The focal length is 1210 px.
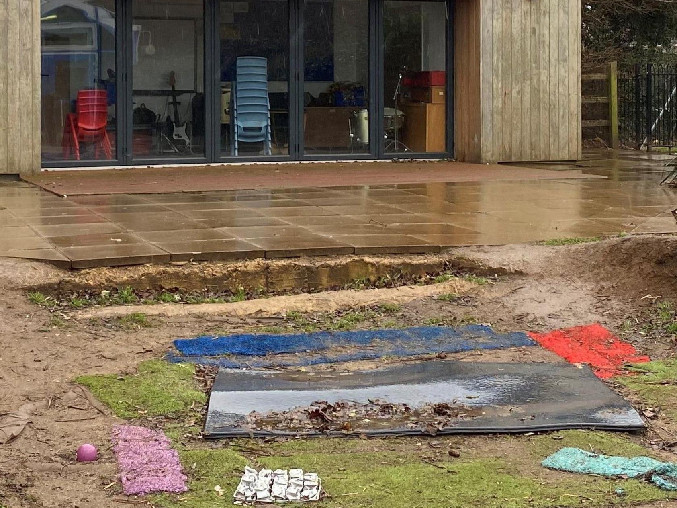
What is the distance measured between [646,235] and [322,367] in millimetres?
3002

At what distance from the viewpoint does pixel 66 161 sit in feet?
44.8

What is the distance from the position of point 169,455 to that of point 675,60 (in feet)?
58.2

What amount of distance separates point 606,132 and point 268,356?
1413 cm

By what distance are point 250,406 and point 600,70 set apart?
15.2 meters

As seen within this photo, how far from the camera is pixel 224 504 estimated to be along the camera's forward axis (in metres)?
3.74

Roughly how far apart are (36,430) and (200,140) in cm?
996

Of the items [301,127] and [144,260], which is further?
[301,127]

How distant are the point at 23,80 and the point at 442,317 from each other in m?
8.10

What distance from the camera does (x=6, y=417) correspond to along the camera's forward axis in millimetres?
4581

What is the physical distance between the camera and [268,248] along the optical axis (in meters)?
7.34

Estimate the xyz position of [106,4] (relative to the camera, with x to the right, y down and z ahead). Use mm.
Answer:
(-2607, -2813, 13674)

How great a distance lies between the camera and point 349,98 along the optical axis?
14.7 m

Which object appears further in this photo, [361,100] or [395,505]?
[361,100]

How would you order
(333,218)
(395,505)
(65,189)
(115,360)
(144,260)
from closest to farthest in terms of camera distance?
(395,505), (115,360), (144,260), (333,218), (65,189)

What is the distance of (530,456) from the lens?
421 cm

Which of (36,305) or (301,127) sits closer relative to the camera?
(36,305)

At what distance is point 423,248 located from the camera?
7501 mm

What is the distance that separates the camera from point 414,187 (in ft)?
38.2

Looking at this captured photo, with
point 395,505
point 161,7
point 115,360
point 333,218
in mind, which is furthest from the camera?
point 161,7

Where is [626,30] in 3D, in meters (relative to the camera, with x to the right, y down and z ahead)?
(5.52, -4.28, 22.83)

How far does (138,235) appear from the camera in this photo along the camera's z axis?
314 inches

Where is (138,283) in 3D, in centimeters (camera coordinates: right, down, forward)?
(-112, 16, 687)
